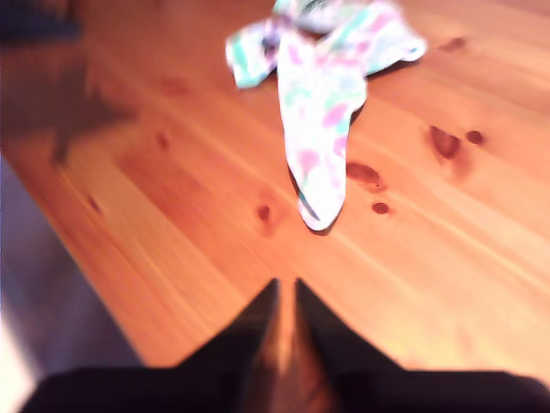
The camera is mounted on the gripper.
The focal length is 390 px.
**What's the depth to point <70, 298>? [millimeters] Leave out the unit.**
349

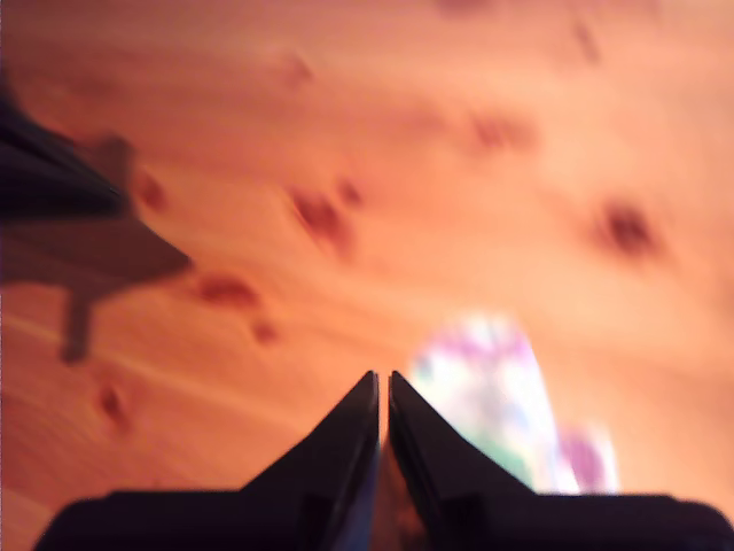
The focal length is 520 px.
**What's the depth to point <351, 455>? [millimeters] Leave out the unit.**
88

